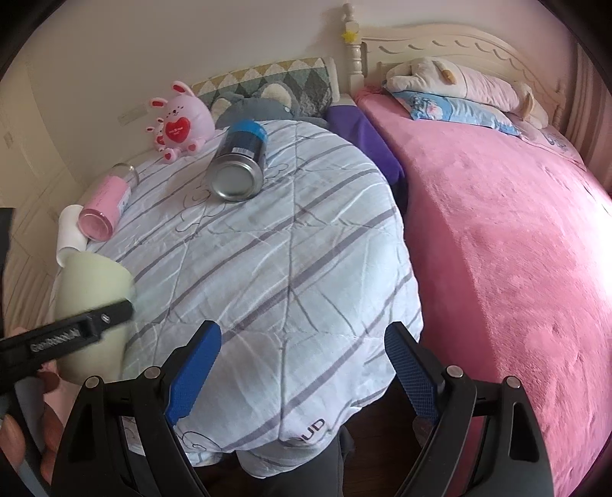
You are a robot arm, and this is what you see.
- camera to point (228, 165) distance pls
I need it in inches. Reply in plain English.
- The camera sees point (228, 165) at a depth of 8.7in.
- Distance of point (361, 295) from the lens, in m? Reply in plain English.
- The depth of point (361, 295) is 0.174m.
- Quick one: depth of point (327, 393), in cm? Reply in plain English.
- Looking through the camera, point (327, 393) is about 14.7cm away.
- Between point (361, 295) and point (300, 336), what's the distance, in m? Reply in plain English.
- Between point (361, 295) and point (300, 336), the distance is 0.055m.
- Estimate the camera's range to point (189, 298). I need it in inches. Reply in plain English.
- From the viewpoint of this photo, point (189, 298) is 7.2in away.
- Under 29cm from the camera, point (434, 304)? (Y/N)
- N.
